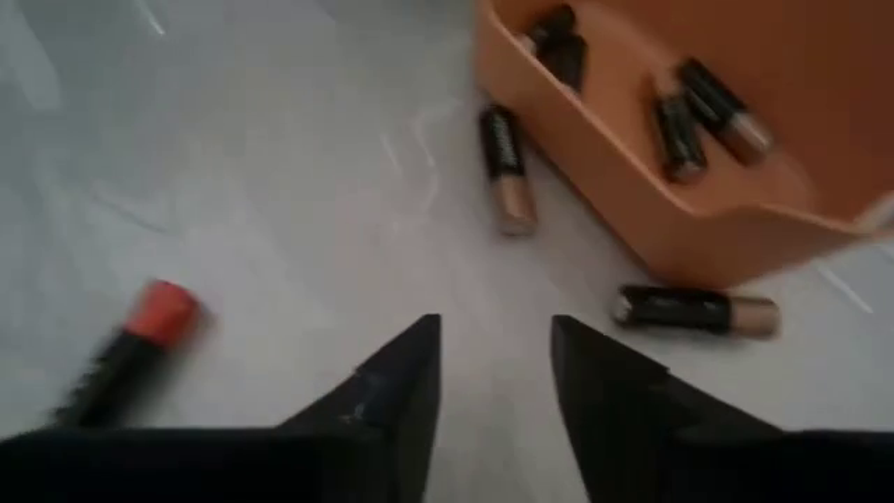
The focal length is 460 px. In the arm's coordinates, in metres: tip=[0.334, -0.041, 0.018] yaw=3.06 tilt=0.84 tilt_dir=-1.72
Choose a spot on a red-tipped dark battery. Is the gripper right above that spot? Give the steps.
Red-tipped dark battery: at (126, 350)
Spot straight below the gripper: (476, 364)
Gap right in the picture ≈ -0.094 m
Gap up in the picture ≈ -0.003 m
Picture right, in the arm's axes = (cos(yaw), sin(yaw)) = (cos(3.06), sin(3.06)) = (-0.997, 0.082)
Picture up, in the arm's axes = (-sin(yaw), cos(yaw)) = (-0.082, -0.997)
Move = gap right * picture right + gap up * picture up = -0.094 * (-0.997, 0.082) + (-0.003) * (-0.082, -0.997) = (0.094, -0.005) m
Target = tip + move = (0.334, -0.041) + (0.094, -0.005) = (0.428, -0.046) m
Distance to move = sqrt(0.094^2 + (-0.005)^2) = 0.094 m
Lined up (within 0.02 m)? 0.094 >= 0.02, so no
